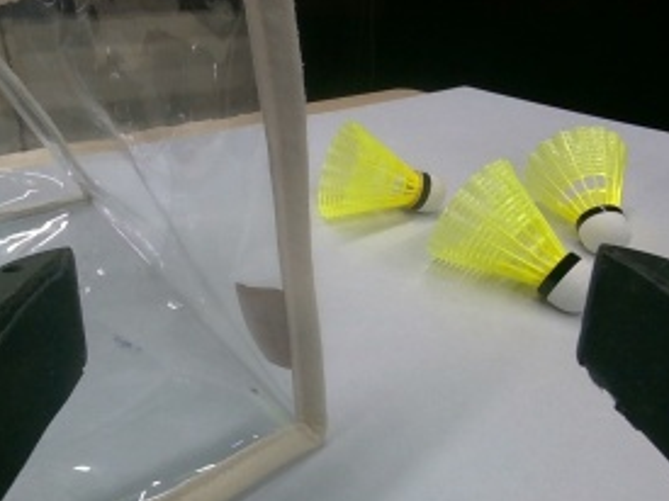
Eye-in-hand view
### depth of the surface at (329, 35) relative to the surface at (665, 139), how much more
Around 82.8 cm

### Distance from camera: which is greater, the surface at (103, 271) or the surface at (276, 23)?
The surface at (103, 271)

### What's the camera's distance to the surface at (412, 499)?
Around 17.2 cm

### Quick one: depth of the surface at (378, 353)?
Around 23.2 cm

